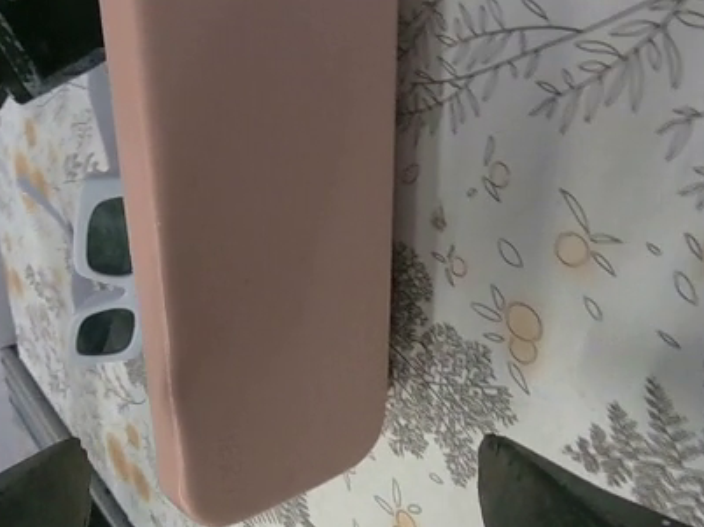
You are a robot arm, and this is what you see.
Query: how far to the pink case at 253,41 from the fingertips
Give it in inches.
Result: around 3.5 inches
